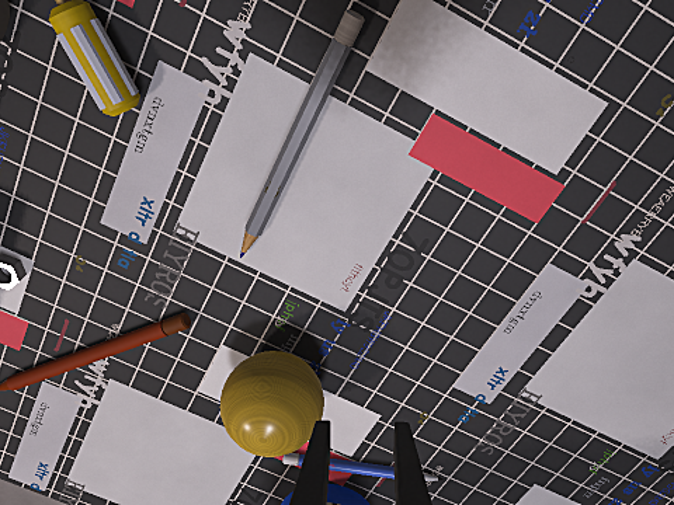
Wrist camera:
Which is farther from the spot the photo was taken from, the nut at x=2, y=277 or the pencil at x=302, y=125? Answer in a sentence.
Checking the nut at x=2, y=277 against the pencil at x=302, y=125, the farther from the camera turns out to be the nut.
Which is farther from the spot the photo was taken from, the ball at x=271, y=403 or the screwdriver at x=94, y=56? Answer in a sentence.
Checking the ball at x=271, y=403 against the screwdriver at x=94, y=56, the farther from the camera turns out to be the ball.
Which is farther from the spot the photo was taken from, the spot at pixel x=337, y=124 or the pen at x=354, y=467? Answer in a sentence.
Checking the spot at pixel x=337, y=124 against the pen at x=354, y=467, the farther from the camera turns out to be the pen at x=354, y=467.
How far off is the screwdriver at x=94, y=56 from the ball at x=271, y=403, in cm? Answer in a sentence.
The distance of the ball at x=271, y=403 from the screwdriver at x=94, y=56 is about 18 cm.
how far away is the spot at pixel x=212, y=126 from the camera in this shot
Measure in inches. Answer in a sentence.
The spot at pixel x=212, y=126 lies at roughly 12 in from the camera.
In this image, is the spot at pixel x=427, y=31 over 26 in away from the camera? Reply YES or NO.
NO
